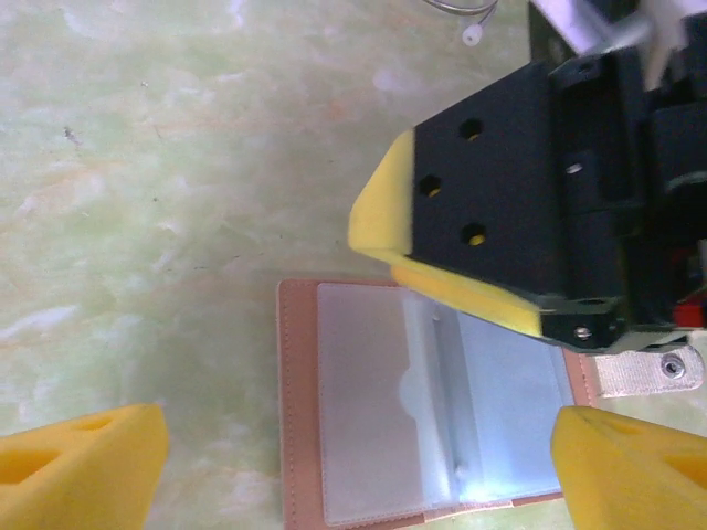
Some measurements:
Estimate the camera's range to point [546, 371]. Give it in cm. Digits only. 22
distance from point [333, 367] to point [116, 398]? Give it in cm. Digits only. 9
Please give distance of point [479, 470] from point [278, 352]. Give it in cm. Digits only. 11
